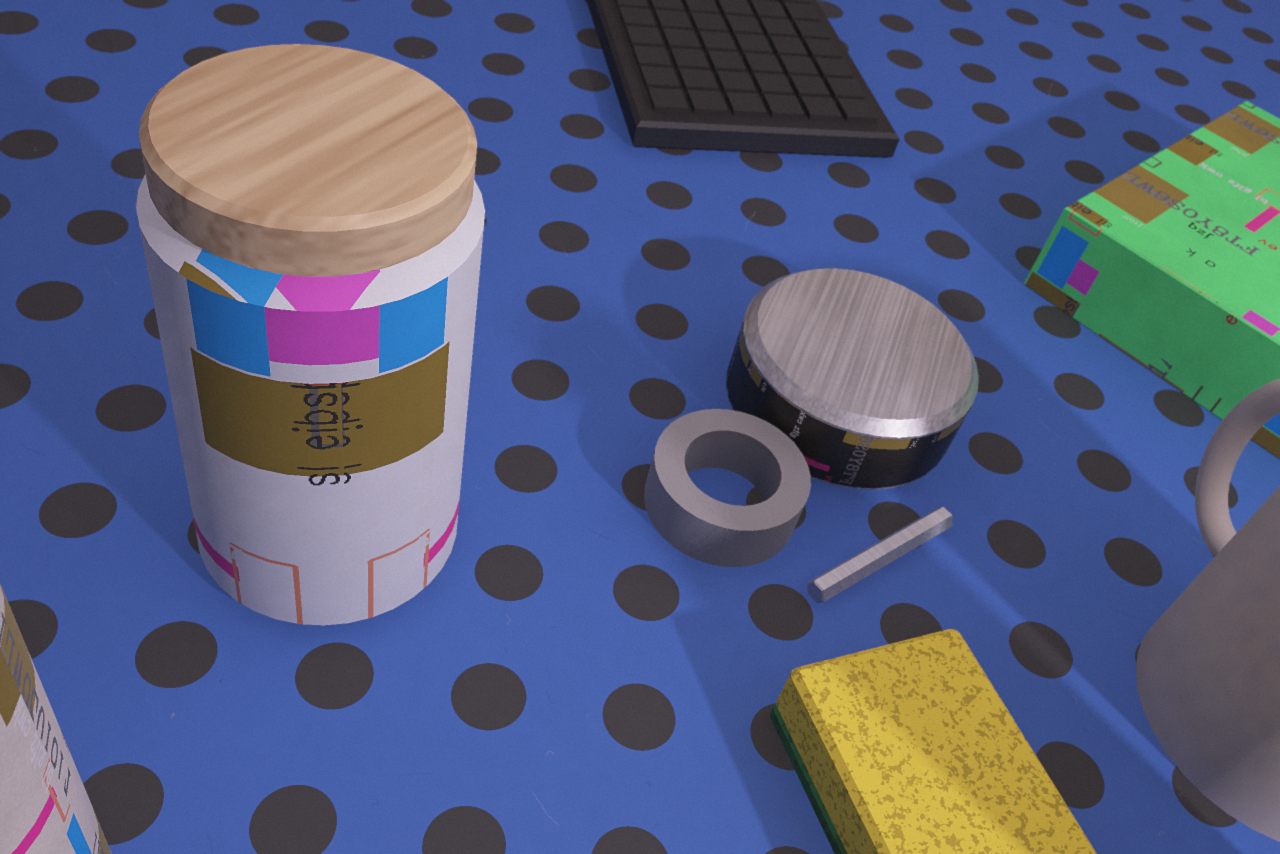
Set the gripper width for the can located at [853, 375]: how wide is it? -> 0.081 meters
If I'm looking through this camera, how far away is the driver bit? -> 0.360 meters
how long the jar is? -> 0.151 meters
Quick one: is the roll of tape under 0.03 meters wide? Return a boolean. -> false
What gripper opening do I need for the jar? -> 0.070 meters
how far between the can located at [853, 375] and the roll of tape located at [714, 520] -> 0.075 meters
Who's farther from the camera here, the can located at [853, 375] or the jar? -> the can
